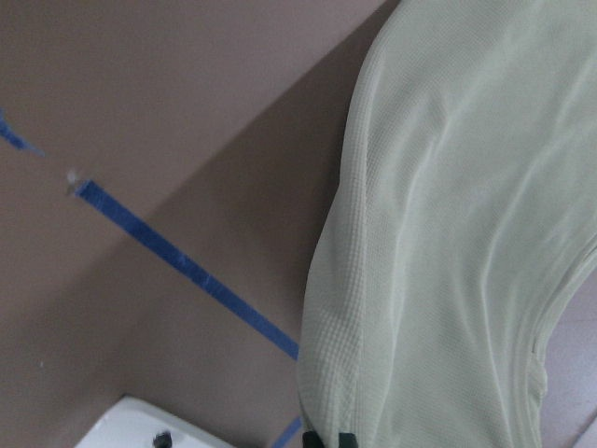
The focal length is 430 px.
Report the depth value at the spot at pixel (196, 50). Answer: 0.220m
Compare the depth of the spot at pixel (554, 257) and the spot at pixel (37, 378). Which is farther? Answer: the spot at pixel (554, 257)
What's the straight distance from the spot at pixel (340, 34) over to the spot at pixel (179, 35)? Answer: 0.094m
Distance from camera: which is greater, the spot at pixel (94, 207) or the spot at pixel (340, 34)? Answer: the spot at pixel (340, 34)
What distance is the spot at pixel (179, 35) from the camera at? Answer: 0.214m
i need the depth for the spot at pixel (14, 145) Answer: 0.197m
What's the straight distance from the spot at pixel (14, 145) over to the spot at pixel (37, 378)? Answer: 0.121m
